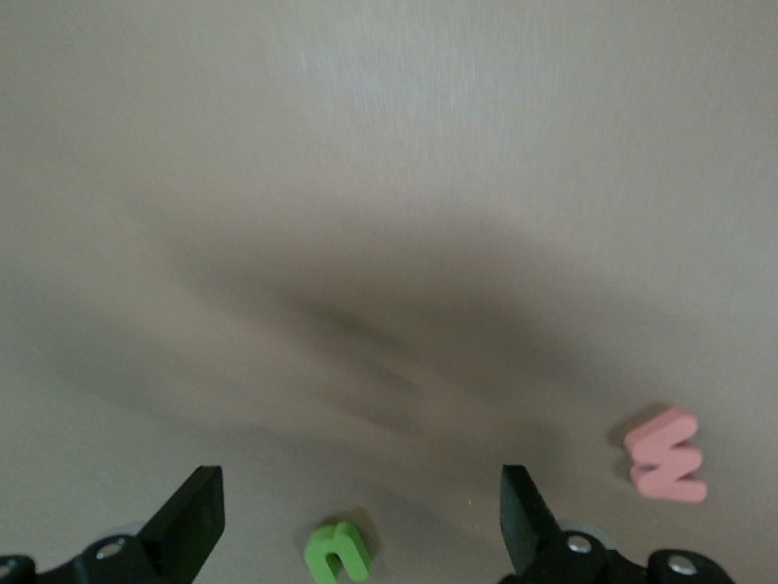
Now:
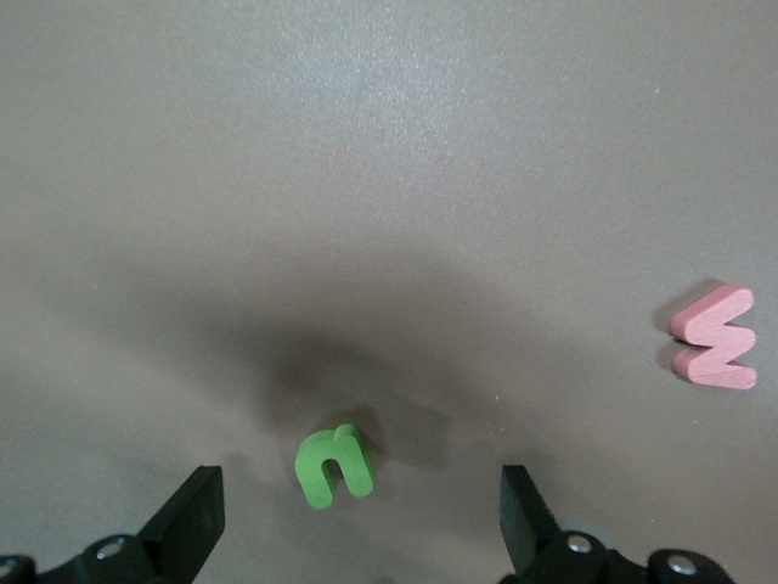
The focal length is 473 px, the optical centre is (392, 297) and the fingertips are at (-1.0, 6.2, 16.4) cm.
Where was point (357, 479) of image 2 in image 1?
[355, 569]
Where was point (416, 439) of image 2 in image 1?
[405, 530]
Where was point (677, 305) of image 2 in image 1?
[629, 425]
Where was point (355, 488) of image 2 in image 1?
[354, 575]
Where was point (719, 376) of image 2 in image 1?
[671, 489]
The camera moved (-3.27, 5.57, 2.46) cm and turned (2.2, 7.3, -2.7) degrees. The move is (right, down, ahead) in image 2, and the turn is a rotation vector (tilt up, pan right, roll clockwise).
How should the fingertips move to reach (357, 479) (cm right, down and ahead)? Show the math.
Match in image 1: (355, 569)
Lens distortion: small
With the camera's turn undone = (355, 569) rotated by (-2.2, -7.3, 2.7) degrees = (278, 596)
Shift in y = 596 - 479 = 117 px
Pixels from centre = 596 - 297 = 299 px
Depth = (focal length · move down - pixels from centre · move ahead) / shift = (473 · 5.57 - 299 · 2.46) / 117 = (2634.61 - 735.54) / 117 = 1899.07 / 117 = 16.2 cm
Right of the camera = (x - centre x) · depth / focal length = (357 - 392) · 16.2 / 473 = -1.2 cm
Down from the camera = (y - centre y) · depth / focal length = (479 - 297) · 16.2 / 473 = 6.2 cm
From the fingertips = (right, down, depth) - fingertips = (-1.2, 6.2, 16.2) - (-1.0, 6.2, 16.4) = (-0.2, 0.0, -0.2) cm
Would the fingertips close on that exact spot? yes
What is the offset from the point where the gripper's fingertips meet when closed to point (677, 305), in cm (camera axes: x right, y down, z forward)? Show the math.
Match in image 1: (629, 425)
Lens distortion: small
With the camera's turn undone = (629, 425) rotated by (-2.2, -7.3, 2.7) degrees = (554, 447)
Shift in y = 447 - 305 = 142 px
Pixels from centre = 447 - 297 = 150 px
Depth = (focal length · move down - pixels from centre · move ahead) / shift = (473 · 5.57 - 150 · 2.46) / 142 = (2634.61 - 369) / 142 = 2265.61 / 142 = 16.0 cm
Right of the camera = (x - centre x) · depth / focal length = (677 - 392) · 16.0 / 473 = 9.6 cm
Down from the camera = (y - centre y) · depth / focal length = (305 - 297) · 16.0 / 473 = 0.3 cm
From the fingertips = (right, down, depth) - fingertips = (9.6, 0.3, 16.0) - (-1.0, 6.2, 16.4) = (10.6, -5.9, -0.4) cm
Would the fingertips close on that exact spot? no
